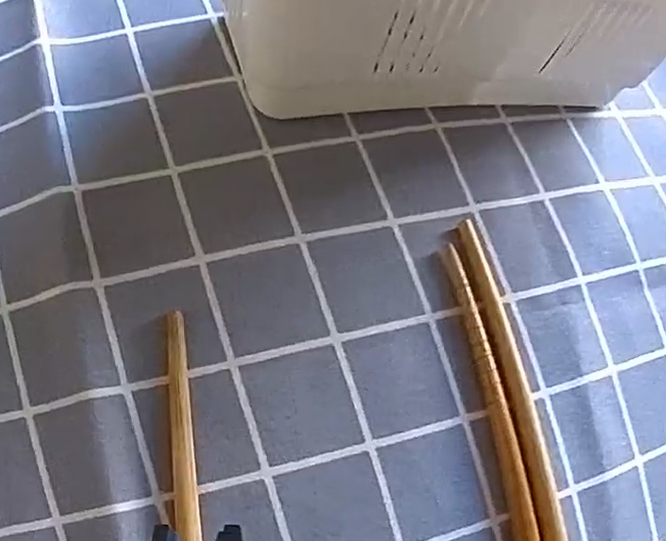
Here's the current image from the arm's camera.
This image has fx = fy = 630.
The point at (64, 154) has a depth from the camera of 6.3 inches.
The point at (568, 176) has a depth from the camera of 7.6 inches.
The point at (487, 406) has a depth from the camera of 6.2 inches.
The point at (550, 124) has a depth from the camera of 7.8 inches.
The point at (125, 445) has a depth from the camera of 5.4 inches.
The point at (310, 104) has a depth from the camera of 6.7 inches.
